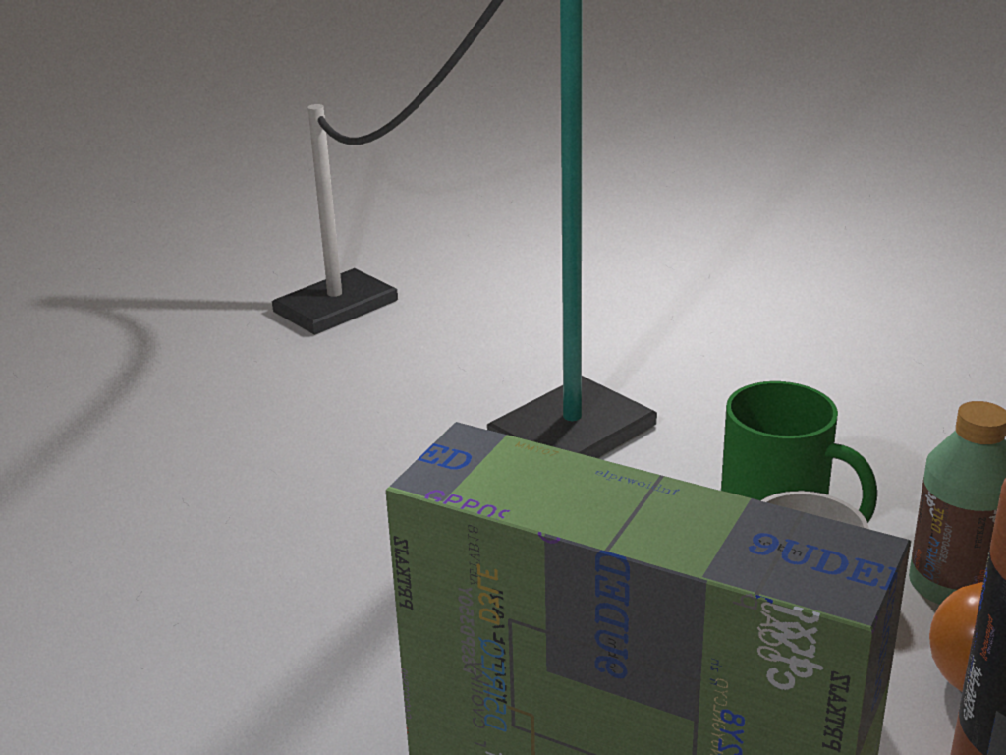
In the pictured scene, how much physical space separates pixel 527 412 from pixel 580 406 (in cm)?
4.4

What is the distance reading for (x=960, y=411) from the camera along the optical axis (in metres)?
0.825

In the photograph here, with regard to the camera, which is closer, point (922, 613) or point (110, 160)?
point (922, 613)

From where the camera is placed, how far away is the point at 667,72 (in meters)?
1.855

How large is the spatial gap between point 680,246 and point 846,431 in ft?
1.197

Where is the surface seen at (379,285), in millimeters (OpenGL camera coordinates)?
(-116, 87, -1264)

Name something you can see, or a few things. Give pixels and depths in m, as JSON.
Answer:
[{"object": "mug", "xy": [786, 456], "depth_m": 0.868}]

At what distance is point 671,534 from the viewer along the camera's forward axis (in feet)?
1.593

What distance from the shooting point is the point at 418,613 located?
0.541 meters

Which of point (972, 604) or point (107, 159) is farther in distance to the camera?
point (107, 159)

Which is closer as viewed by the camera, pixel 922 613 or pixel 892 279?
pixel 922 613

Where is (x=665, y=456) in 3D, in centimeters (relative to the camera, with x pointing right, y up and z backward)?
(12.5, -6.1, -102.6)

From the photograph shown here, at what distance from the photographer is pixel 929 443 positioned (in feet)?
3.380

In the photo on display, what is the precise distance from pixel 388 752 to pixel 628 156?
962 millimetres

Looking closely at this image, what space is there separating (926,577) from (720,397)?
0.904 ft

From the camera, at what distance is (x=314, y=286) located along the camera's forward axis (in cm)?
126.6

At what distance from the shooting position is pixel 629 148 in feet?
5.252

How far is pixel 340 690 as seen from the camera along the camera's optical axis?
81.4 centimetres
